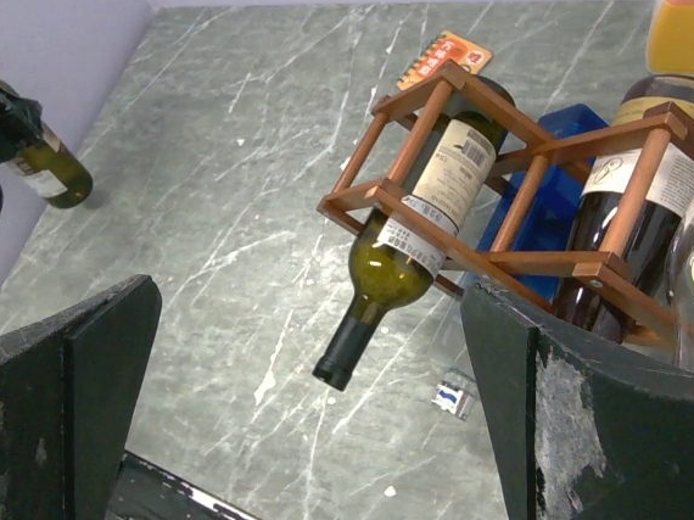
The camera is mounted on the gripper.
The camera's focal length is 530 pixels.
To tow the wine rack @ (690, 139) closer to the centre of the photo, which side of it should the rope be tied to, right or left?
left
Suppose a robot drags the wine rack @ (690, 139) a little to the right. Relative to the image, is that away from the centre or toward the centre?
away from the centre
